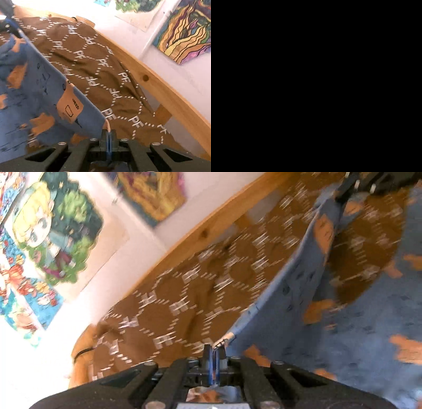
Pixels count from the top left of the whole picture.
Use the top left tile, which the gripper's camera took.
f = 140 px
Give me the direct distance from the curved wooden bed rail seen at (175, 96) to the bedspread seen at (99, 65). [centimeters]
22.4 cm
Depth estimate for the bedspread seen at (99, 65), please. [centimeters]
40.4 cm
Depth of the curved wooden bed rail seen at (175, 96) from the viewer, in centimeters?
35.4 cm
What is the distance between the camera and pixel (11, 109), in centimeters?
26.7 cm
